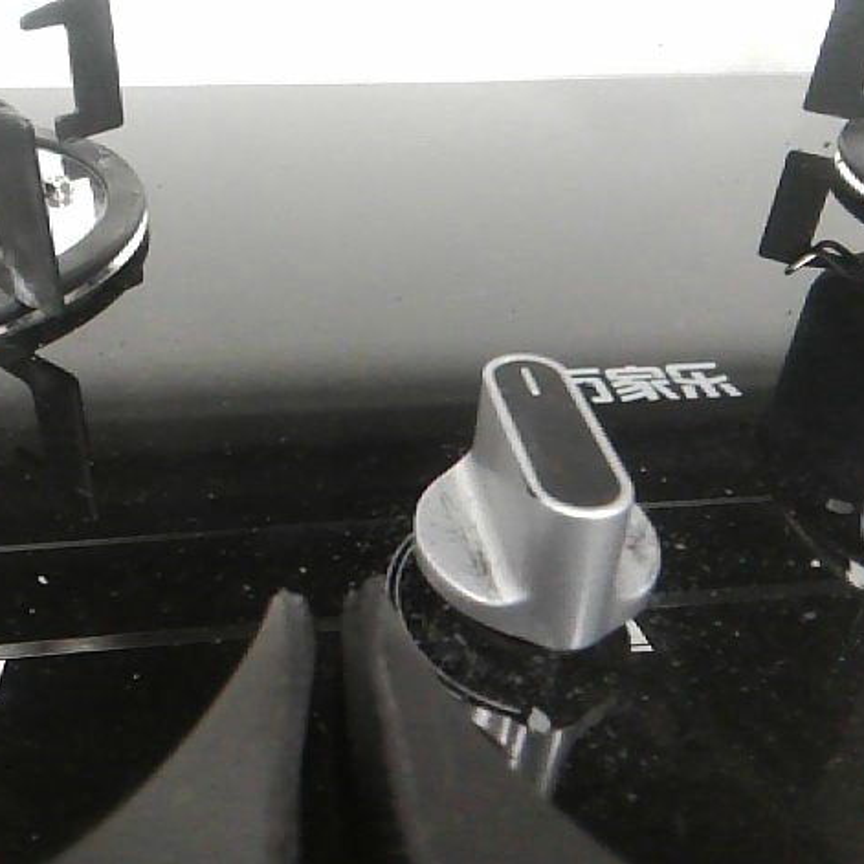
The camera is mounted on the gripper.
i wonder if the silver control knob at [540, 505] is wider than 2.6 cm
Return a boolean.
True
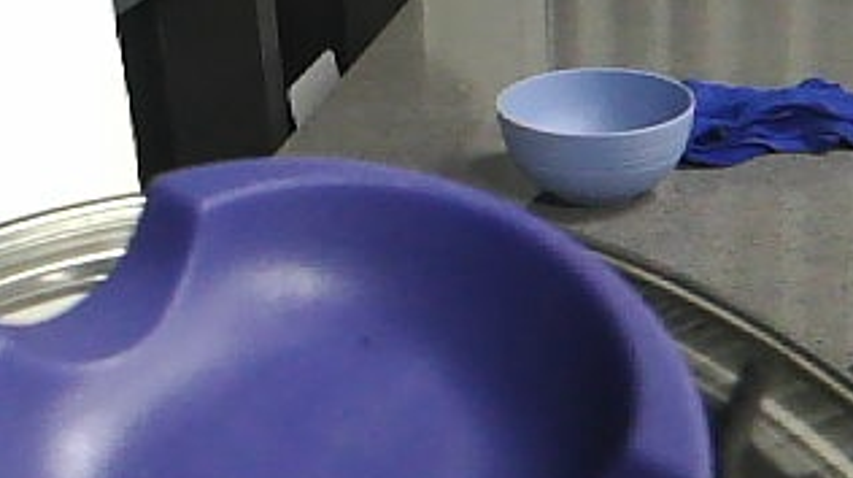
i wonder if the blue bowl at [595, 133] is wider than 20 cm
Return a boolean.
False
